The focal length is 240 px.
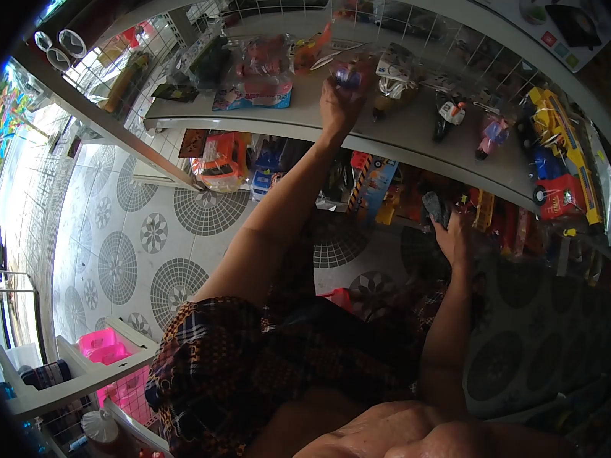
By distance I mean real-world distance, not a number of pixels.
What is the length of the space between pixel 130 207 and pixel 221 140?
753mm

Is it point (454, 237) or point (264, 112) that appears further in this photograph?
point (264, 112)

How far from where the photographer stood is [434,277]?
0.719 meters

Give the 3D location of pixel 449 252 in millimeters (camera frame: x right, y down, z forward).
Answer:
(230, 37, 327)

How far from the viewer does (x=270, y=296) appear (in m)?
0.427

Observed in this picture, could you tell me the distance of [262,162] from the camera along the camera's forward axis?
66.9 centimetres

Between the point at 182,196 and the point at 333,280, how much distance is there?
72.9cm

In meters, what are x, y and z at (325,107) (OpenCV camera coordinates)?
(0.030, -0.209, 0.365)

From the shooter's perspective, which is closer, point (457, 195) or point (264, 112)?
point (264, 112)

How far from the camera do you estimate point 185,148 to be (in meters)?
0.563

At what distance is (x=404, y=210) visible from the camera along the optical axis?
71.0cm

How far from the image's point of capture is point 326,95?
35.9 cm

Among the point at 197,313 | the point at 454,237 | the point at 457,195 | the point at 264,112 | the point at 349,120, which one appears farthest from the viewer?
the point at 457,195

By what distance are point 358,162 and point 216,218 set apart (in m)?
0.606

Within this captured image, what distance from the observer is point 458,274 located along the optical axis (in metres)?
0.318

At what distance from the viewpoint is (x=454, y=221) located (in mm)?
327

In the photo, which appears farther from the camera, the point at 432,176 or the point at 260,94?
the point at 432,176

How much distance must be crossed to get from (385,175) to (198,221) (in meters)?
0.738

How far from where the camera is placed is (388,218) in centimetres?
71.5

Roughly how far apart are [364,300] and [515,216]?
1.959 ft

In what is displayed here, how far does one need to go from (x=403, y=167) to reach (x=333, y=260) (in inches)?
16.01

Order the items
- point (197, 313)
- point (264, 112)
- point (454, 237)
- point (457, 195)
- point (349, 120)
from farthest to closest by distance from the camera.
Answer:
point (457, 195)
point (264, 112)
point (349, 120)
point (454, 237)
point (197, 313)

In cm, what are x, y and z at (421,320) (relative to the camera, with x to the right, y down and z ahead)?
(23.0, 18.5, 40.5)
